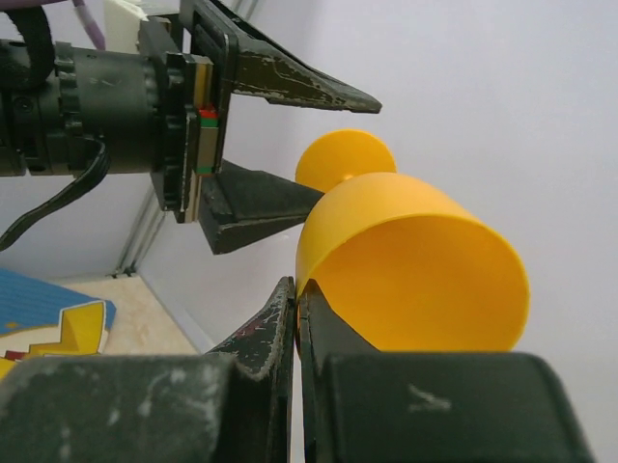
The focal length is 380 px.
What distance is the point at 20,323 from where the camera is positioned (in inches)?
19.47

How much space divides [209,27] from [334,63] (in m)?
0.403

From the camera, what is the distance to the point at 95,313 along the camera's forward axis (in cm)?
56.1

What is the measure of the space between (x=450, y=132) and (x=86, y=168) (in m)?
0.403

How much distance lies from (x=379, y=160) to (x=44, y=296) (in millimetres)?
534

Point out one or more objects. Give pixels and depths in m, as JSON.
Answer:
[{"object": "bowl", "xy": [414, 275], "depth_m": 0.183}]

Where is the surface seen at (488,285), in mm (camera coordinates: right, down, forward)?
(72, 20, 151)

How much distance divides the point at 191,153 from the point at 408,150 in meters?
0.369

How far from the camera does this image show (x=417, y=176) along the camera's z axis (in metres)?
0.475

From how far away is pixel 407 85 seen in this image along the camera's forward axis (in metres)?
0.476

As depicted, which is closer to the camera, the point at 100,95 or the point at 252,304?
the point at 100,95

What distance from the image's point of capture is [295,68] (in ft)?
0.509

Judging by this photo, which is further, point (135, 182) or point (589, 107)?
point (135, 182)

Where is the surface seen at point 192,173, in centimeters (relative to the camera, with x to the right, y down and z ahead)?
(-5.2, -2.8, 17.0)

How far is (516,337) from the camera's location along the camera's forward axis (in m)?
0.136

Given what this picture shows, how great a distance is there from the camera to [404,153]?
1.583 ft

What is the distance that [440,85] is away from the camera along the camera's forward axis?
454 millimetres

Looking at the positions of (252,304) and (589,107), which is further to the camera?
(252,304)
